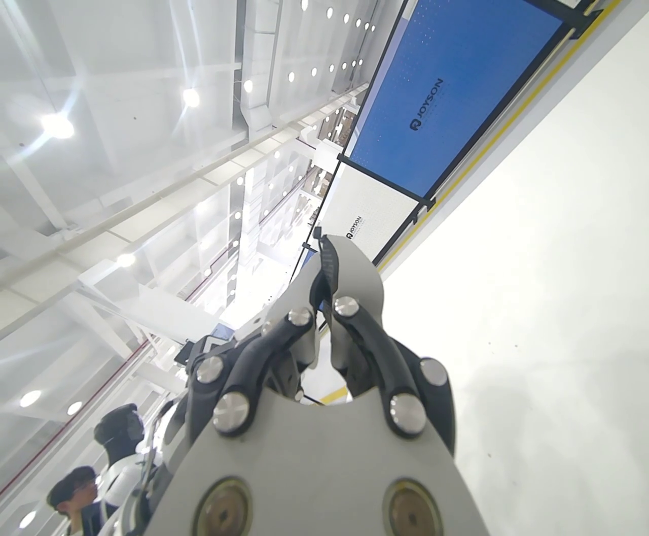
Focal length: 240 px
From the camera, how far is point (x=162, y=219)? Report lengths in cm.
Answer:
It's about 652 cm away.
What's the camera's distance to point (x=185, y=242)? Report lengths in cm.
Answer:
It's about 814 cm away.
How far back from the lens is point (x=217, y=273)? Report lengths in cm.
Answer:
It's 953 cm away.
